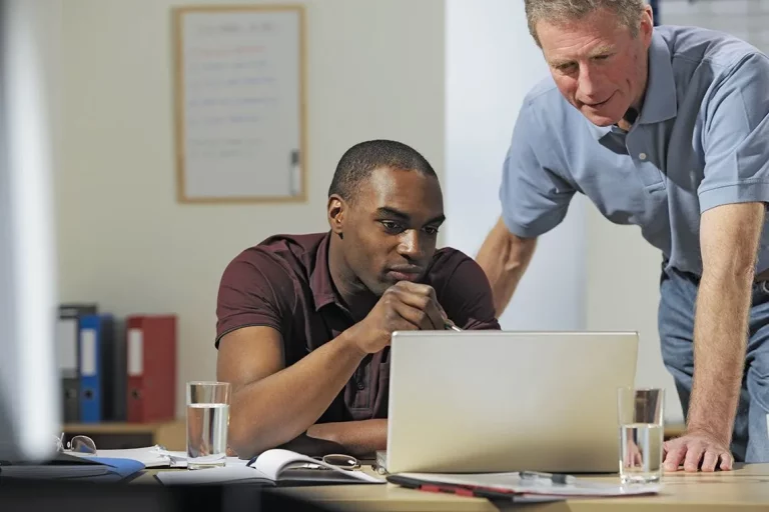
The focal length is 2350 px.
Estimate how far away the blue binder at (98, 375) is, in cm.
721.8
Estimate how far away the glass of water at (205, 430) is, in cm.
448.8
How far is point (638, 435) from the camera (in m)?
4.088
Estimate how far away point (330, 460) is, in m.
4.664
